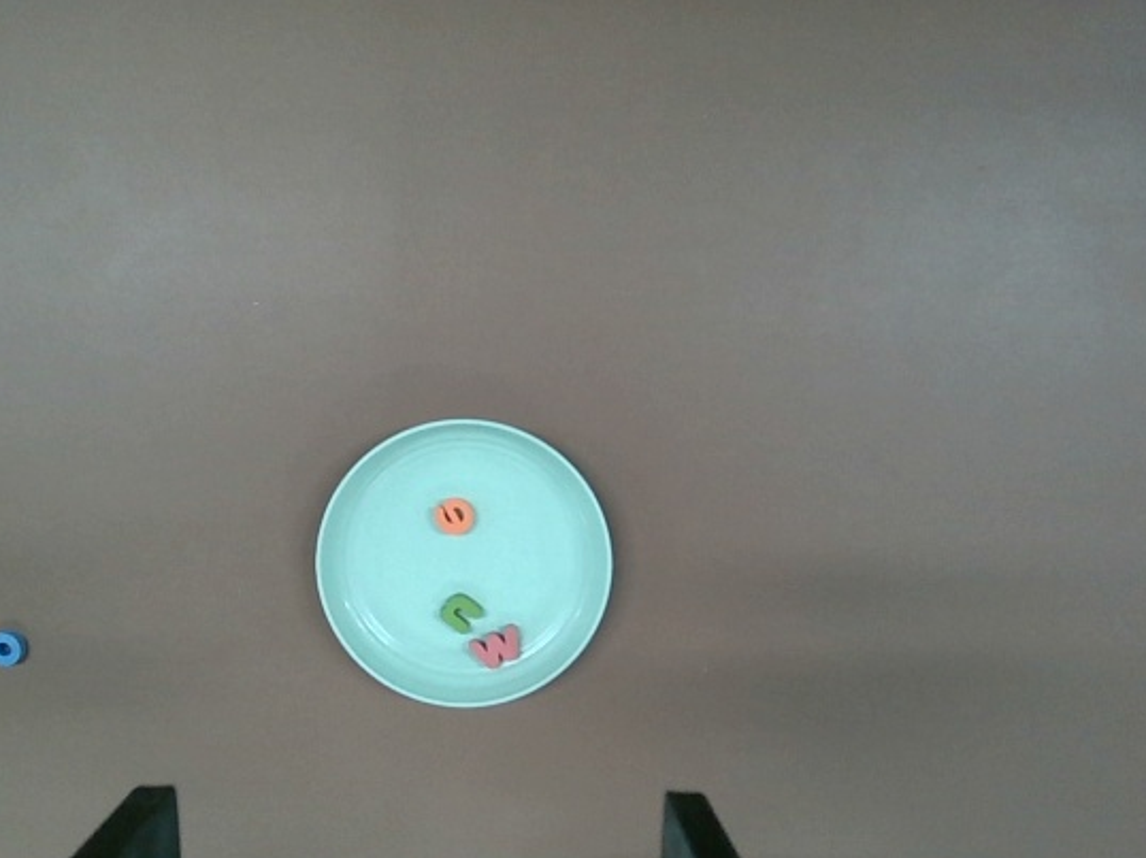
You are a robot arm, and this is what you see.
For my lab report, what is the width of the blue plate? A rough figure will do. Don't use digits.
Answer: Eight inches.
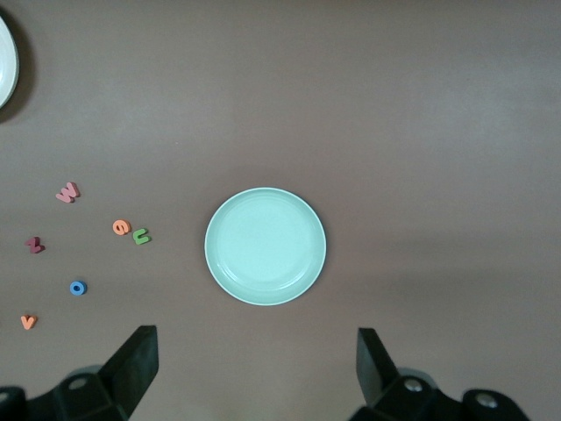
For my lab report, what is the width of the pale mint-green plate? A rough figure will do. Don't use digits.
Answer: Eight inches.
